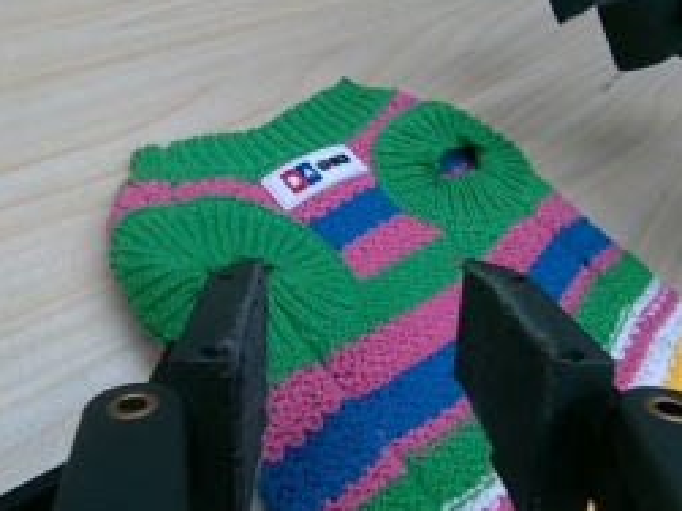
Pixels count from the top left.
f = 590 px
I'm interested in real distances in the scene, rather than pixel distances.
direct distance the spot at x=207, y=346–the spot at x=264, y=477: 7 cm
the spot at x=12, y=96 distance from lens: 19 cm
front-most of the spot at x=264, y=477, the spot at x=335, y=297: the spot at x=264, y=477
